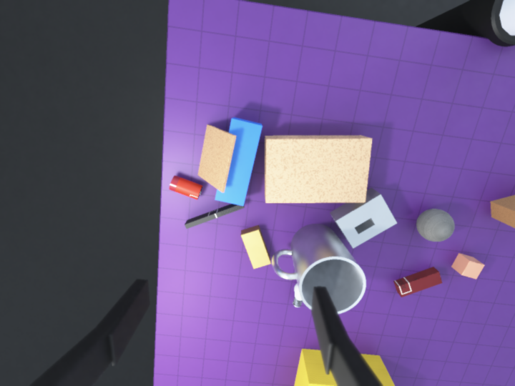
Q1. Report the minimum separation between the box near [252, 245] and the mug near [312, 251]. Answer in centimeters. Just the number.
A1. 2.1

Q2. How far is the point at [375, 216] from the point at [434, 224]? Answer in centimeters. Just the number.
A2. 9.6

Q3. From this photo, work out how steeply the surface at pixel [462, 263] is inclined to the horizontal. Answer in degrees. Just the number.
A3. 90

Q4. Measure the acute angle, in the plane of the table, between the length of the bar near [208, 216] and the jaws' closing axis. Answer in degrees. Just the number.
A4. 23

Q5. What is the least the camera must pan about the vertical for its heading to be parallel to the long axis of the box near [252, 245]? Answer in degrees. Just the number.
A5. 15

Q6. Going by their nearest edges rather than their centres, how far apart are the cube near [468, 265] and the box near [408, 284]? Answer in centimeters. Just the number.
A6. 3.1

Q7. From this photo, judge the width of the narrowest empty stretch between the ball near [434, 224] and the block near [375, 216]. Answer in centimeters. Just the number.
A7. 4.5

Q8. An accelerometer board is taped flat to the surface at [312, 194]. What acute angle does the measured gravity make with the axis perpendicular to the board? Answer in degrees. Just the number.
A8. 0

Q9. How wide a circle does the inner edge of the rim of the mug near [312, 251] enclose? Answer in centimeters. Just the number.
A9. 8.9

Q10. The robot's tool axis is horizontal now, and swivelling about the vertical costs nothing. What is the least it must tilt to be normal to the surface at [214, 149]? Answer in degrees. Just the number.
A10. 36

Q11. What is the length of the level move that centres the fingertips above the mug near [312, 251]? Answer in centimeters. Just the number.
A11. 21.6

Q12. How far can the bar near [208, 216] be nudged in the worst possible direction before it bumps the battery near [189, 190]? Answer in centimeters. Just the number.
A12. 3.2

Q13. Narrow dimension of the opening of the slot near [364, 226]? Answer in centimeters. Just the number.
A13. 1.4

